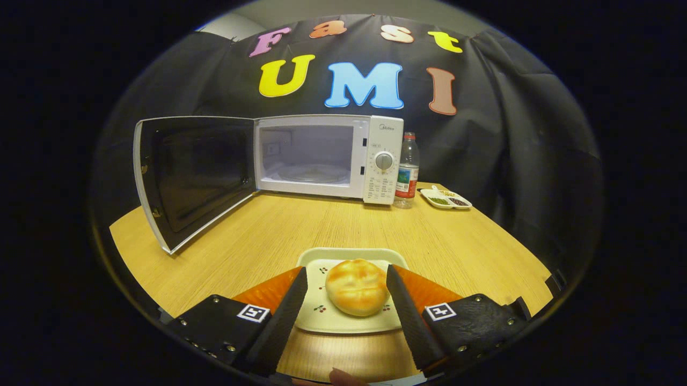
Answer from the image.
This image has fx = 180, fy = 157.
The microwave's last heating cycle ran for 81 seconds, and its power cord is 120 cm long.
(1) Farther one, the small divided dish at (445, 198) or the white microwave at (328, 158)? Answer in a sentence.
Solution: The white microwave is more distant.
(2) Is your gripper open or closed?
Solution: The gripper is open, with its fingers apart.
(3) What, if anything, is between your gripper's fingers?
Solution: A round, golden-brown bun on a pale plate is between them.
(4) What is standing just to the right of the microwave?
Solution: A plastic bottle with a red cap
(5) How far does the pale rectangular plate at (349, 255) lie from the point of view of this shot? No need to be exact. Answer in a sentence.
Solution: It's about 24 cm away.
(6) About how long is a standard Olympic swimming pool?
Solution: 50 metres
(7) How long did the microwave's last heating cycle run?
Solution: 81 seconds
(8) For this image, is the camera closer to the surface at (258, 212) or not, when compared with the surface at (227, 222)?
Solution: No
